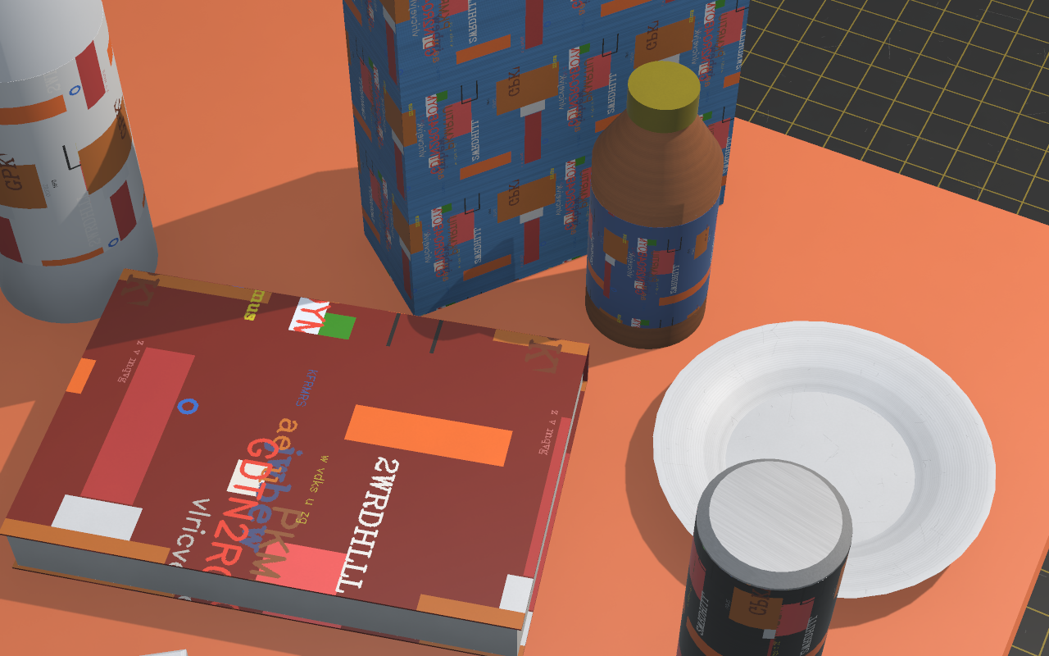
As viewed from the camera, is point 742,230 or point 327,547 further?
point 742,230

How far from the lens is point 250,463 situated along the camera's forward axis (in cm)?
74.4

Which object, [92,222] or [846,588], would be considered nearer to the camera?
[846,588]

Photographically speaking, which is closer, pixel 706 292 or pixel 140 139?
pixel 706 292

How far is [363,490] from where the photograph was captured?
73.6 cm

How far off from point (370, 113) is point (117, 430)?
17.4 centimetres

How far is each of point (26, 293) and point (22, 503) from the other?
12.5 centimetres

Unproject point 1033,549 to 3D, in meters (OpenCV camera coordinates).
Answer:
(0.215, 0.094, 0.750)

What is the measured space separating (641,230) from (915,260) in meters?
0.169

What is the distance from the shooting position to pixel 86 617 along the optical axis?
72.7 centimetres

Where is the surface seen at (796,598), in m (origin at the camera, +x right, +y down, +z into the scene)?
(0.091, 0.090, 0.592)

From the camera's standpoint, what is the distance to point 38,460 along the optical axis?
2.444 ft

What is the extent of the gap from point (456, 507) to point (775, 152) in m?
0.284

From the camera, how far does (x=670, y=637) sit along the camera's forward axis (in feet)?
2.370

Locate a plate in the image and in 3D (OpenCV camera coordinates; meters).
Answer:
[842, 431], at (0.141, 0.046, 0.785)

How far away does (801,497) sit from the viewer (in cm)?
60.5

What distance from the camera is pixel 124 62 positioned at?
945 millimetres

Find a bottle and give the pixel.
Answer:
(653, 212)

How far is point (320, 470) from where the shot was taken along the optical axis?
742mm
